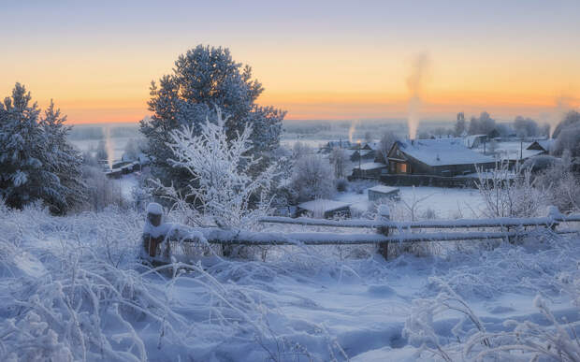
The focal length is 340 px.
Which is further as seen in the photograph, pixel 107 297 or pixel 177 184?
pixel 177 184

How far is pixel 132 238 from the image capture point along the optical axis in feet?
14.5

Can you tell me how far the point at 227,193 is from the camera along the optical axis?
5375 mm

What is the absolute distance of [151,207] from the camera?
13.4 feet

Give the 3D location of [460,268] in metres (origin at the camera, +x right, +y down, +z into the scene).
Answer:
(2.31, 1.19, 4.56)

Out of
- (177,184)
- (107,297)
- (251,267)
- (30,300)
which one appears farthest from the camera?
(177,184)

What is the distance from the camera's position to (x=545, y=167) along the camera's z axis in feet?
103

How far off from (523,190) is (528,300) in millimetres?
4541

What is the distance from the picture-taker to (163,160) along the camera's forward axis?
14.3 m

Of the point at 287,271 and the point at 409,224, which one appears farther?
the point at 409,224

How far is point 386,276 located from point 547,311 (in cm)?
290

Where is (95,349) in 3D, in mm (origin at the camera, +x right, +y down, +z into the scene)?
(-1164, 1009, 2021)

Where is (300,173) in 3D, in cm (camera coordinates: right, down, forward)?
(108, -75, 3394)

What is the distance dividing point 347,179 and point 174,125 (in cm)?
2994

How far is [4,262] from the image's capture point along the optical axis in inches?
125

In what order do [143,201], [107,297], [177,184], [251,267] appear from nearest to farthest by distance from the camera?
[107,297] → [251,267] → [177,184] → [143,201]

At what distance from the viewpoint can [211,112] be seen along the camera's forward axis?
13.6 m

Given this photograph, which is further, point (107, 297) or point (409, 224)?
point (409, 224)

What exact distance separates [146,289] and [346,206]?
74.9 ft

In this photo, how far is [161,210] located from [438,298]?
317cm

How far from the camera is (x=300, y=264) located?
14.7 ft

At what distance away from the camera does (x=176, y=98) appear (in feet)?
47.8

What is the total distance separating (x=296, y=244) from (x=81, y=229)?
4775 mm
